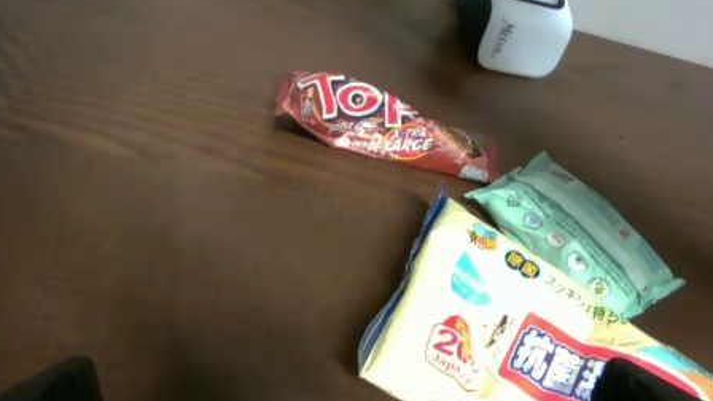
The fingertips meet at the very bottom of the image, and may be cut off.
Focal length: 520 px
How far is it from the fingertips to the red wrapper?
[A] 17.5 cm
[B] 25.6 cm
B
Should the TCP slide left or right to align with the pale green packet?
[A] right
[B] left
A
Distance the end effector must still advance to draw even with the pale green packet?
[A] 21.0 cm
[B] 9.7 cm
A
